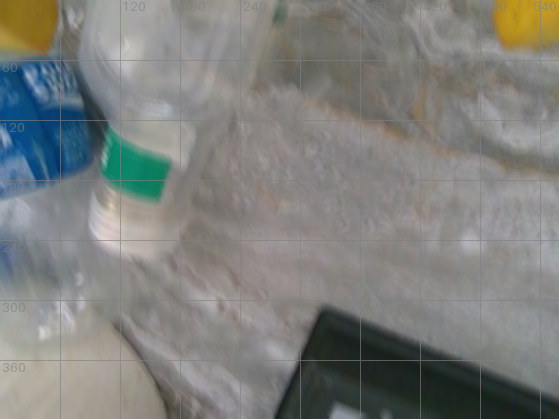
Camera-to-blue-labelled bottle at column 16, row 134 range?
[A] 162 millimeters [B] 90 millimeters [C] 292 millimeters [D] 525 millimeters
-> A
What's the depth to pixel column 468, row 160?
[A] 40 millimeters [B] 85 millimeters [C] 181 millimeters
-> C
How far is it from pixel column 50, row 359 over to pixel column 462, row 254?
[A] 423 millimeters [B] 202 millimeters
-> B
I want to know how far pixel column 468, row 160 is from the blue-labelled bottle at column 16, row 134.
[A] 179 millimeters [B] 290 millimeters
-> A
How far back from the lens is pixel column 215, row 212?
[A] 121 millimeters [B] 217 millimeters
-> B
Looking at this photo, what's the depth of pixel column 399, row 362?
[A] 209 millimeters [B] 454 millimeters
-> A
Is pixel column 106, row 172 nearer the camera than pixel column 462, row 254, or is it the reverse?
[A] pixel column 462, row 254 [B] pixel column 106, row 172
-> B
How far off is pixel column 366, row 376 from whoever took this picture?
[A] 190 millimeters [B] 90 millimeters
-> A
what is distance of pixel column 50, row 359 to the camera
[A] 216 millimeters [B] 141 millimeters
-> A
